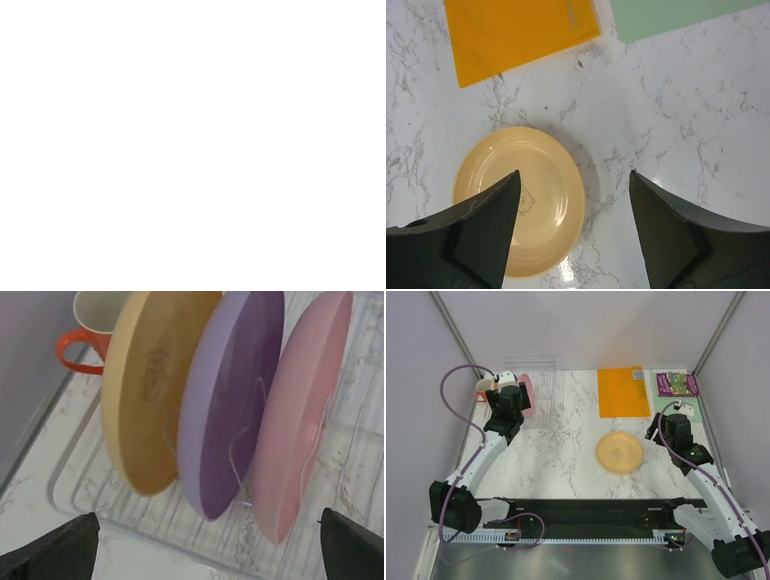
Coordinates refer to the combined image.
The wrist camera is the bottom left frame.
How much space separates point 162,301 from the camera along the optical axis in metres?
0.315

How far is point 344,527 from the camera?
0.392ft

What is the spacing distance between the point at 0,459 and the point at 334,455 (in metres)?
0.389

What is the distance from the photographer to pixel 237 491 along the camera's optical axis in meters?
0.368

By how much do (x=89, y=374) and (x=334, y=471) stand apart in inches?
11.99

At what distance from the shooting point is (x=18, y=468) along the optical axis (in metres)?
0.445

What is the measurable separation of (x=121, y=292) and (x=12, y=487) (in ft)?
0.779

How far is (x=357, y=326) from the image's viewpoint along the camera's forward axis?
18.63 inches

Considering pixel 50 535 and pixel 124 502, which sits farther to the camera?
pixel 124 502

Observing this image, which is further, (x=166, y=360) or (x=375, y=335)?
(x=375, y=335)

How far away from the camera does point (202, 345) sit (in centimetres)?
24.1

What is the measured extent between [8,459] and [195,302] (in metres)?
0.292

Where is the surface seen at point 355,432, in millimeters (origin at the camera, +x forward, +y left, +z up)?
(408, -172, 3)

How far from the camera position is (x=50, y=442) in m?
0.454

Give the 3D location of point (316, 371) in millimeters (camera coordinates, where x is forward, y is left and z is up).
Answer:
(219, -69, 35)

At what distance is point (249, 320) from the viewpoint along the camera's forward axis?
1.017 ft

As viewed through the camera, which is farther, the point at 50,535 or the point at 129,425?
the point at 129,425
